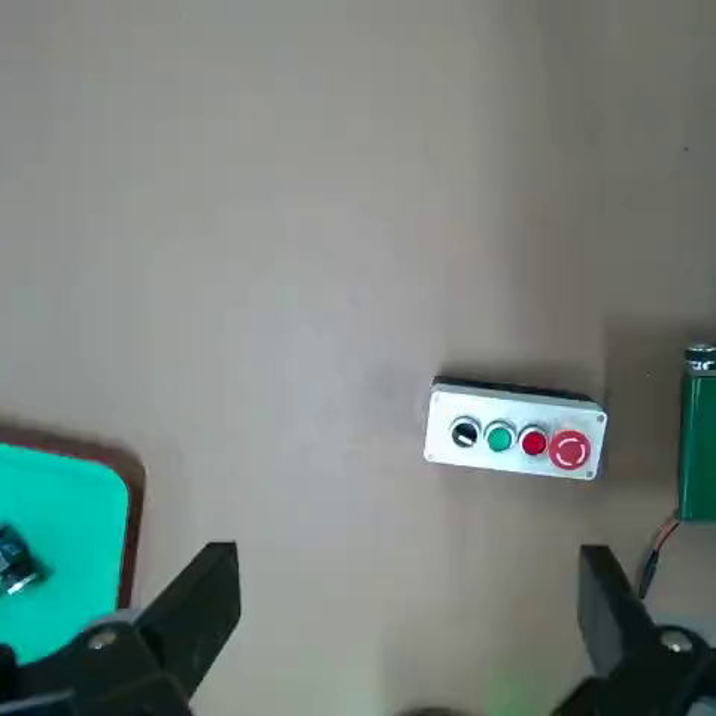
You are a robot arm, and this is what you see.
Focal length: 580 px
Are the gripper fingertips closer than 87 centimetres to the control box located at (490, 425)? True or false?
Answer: True
